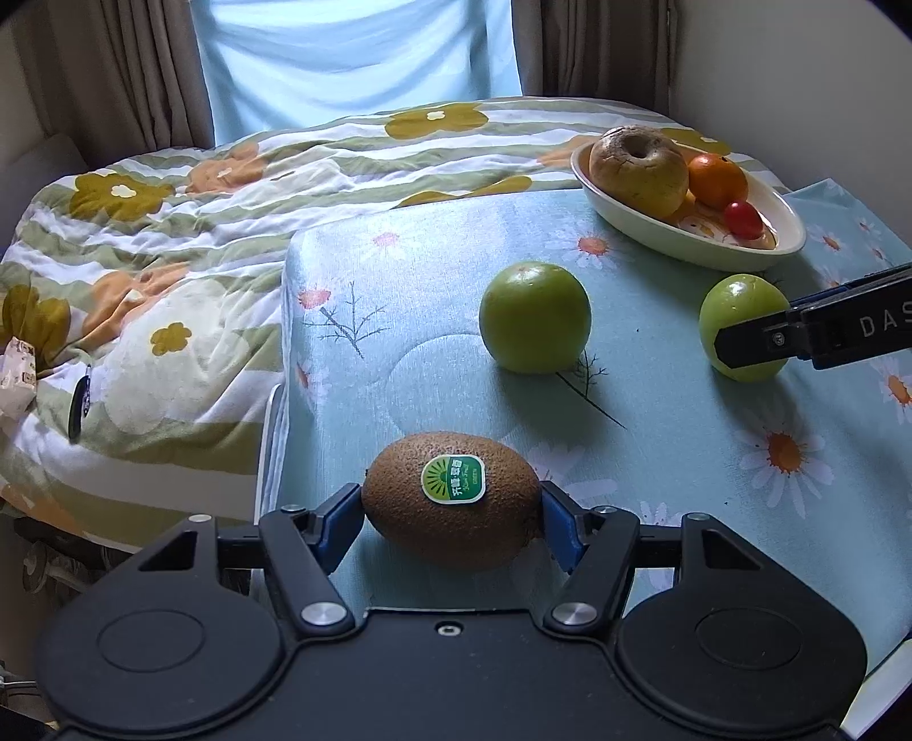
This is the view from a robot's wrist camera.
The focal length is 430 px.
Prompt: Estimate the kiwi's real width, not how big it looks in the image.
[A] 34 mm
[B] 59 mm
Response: B

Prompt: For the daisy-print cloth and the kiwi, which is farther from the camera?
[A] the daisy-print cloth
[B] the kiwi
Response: A

